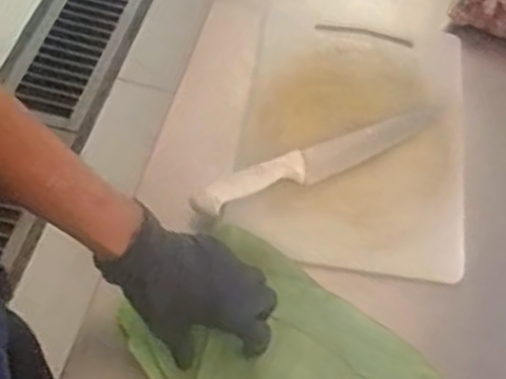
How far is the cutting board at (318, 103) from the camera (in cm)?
81.9
